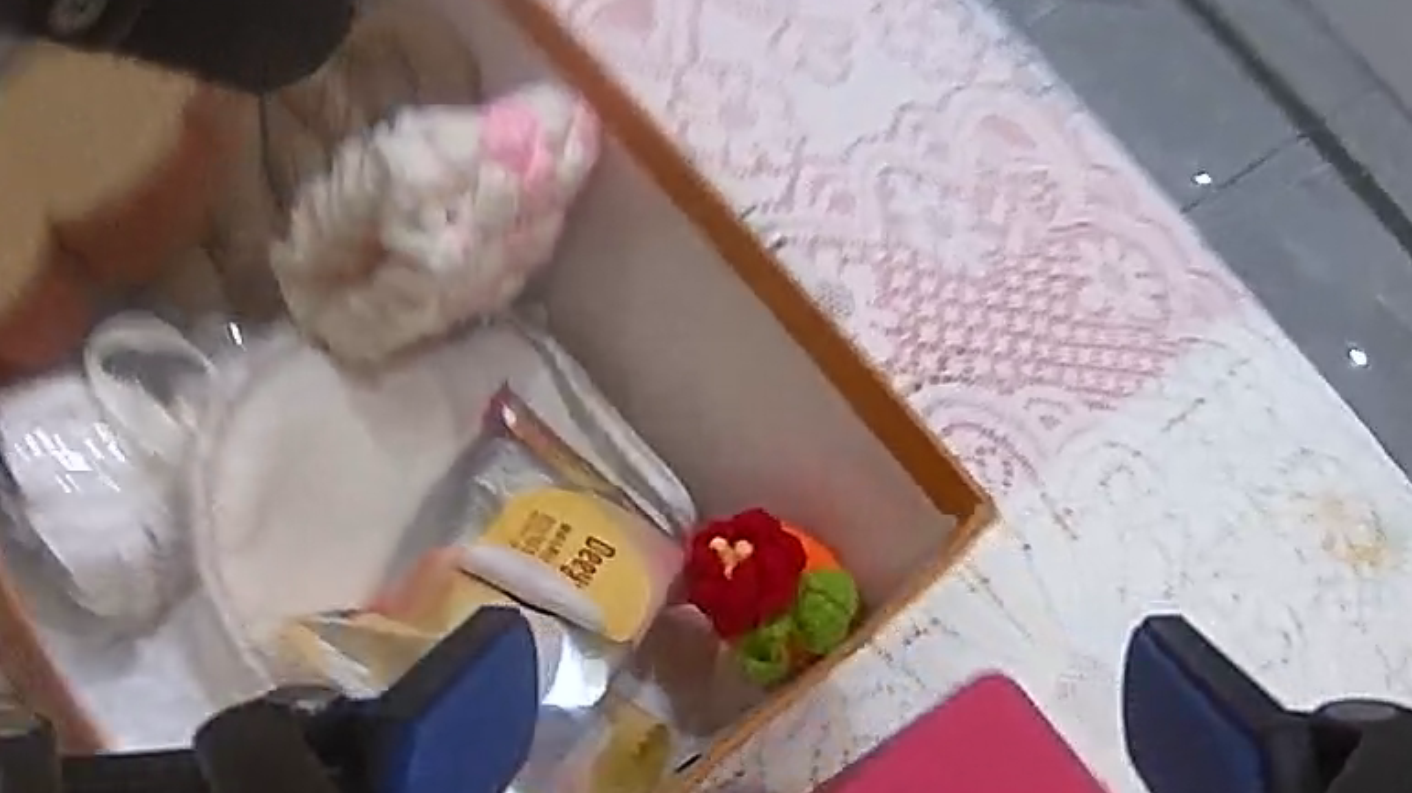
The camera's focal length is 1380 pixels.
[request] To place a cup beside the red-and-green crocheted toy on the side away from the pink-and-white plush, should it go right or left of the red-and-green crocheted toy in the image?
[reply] right
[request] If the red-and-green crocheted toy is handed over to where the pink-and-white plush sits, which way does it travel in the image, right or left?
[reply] left
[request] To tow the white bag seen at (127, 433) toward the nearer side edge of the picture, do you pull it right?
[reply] no
